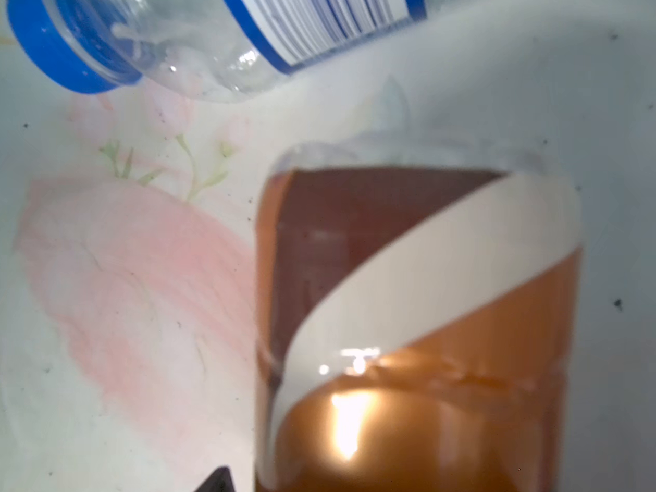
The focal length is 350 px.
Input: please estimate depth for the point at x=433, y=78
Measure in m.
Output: approx. 0.110 metres
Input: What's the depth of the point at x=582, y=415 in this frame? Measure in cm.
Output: approx. 8.4 centimetres
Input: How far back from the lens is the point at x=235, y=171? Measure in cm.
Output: approx. 13.0 centimetres
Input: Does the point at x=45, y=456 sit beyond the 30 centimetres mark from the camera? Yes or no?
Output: no
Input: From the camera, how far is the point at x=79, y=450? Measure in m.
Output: approx. 0.139 metres
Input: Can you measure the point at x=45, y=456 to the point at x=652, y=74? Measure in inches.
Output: approx. 9.3 inches
